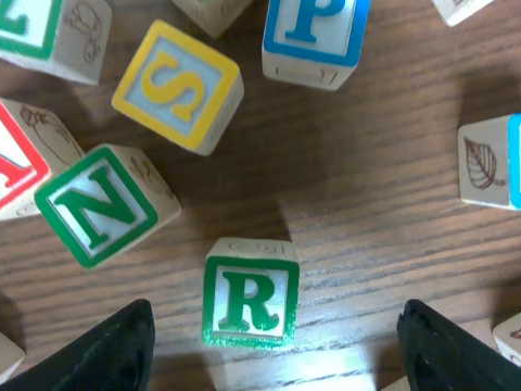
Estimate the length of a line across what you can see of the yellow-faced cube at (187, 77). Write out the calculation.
Real span ≈ 3.0 cm
Edge pixels: (157, 133), (205, 45)
Span in the image = √((205 − 157)² + (133 − 45)²) = 100 px
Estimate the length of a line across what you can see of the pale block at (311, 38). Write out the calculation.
Real span ≈ 2.9 cm
Edge pixels: (265, 30), (362, 47)
Span in the image = √((362 − 265)² + (47 − 30)²) = 98 px
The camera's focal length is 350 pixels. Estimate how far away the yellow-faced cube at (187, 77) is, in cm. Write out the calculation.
Depth = focal length × real span / span in the image = 350 × 3.0 / 100 = 10.5 cm
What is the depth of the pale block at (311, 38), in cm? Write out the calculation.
Depth = focal length × real span / span in the image = 350 × 2.9 / 98 = 10.4 cm
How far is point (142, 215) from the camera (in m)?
0.11
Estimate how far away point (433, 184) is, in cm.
14.0
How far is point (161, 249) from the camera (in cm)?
13.9
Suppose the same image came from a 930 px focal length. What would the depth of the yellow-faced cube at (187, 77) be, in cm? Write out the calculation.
Depth = focal length × real span / span in the image = 930 × 3.0 / 100 = 27.9 cm
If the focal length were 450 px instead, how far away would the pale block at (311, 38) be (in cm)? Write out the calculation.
Depth = focal length × real span / span in the image = 450 × 2.9 / 98 = 13.3 cm
